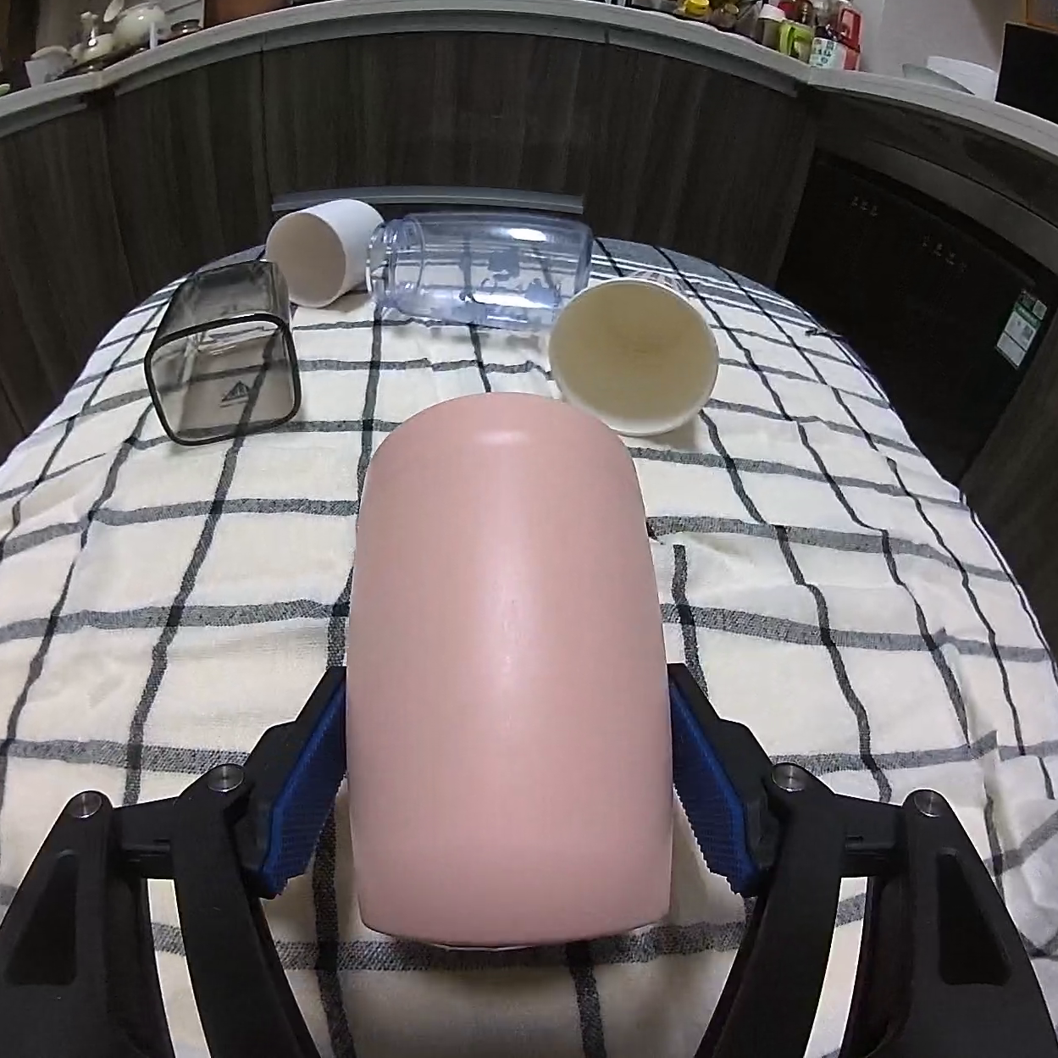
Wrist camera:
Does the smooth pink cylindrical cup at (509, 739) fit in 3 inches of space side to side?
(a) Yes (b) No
a
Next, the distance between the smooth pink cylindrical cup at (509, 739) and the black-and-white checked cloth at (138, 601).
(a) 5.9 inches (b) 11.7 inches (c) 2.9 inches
a
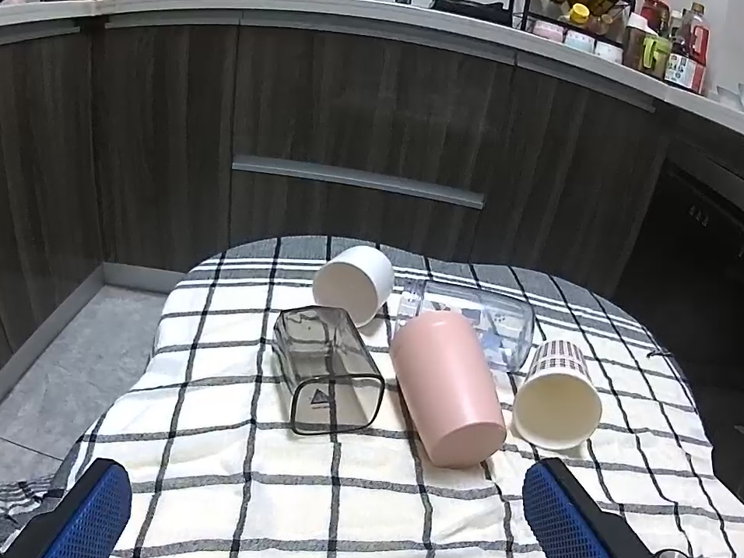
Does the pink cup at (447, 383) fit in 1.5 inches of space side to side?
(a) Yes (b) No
b
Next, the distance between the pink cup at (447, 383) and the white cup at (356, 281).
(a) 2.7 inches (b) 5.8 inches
b
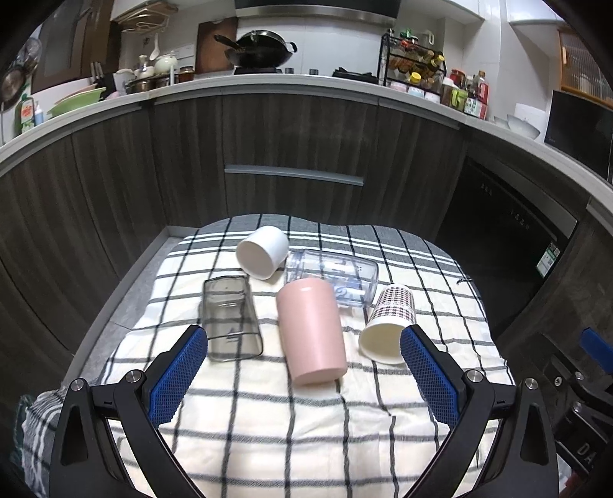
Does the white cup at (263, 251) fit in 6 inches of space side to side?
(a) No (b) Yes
b
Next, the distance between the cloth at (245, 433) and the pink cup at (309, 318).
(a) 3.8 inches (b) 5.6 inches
b
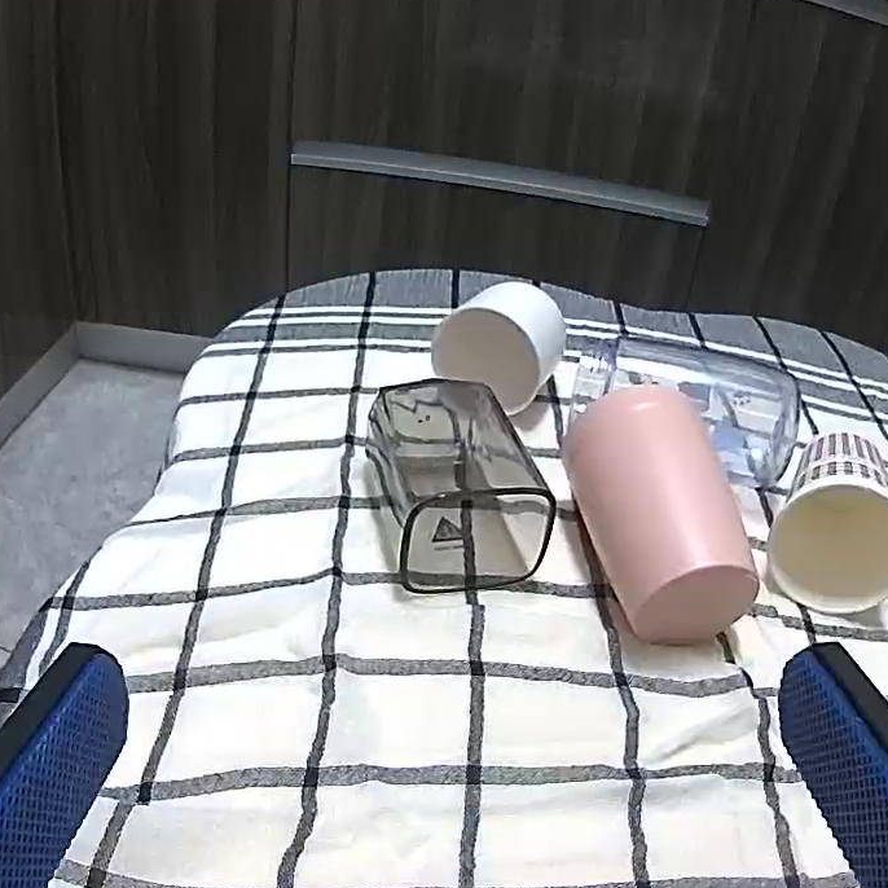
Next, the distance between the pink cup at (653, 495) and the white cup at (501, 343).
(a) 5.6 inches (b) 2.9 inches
a
